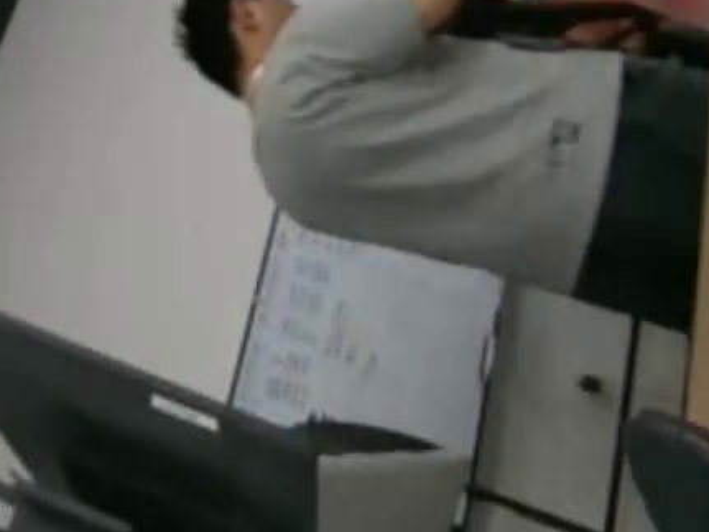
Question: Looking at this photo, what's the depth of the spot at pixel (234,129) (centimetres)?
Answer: 365.5 cm

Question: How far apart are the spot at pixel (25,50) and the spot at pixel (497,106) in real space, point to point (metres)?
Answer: 2.977 m

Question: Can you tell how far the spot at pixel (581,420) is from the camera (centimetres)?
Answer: 352.8 cm

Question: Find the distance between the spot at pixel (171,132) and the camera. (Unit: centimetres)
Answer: 366.2 cm

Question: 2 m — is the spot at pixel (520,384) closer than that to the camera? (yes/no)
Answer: no

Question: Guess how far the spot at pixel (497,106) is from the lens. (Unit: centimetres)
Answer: 152.8 cm

